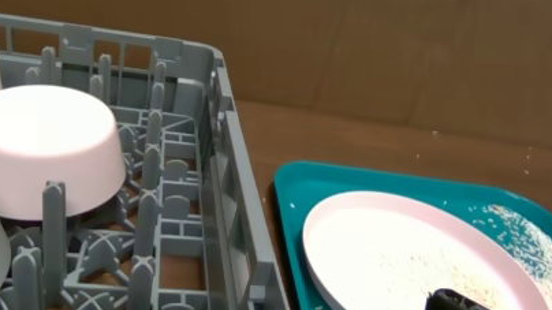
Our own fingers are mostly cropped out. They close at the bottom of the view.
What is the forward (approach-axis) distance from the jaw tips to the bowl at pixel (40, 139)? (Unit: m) Roughly 0.183m ahead of the tips.
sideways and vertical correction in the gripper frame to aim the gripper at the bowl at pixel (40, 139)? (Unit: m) Move the gripper 0.108m left and 0.045m down.
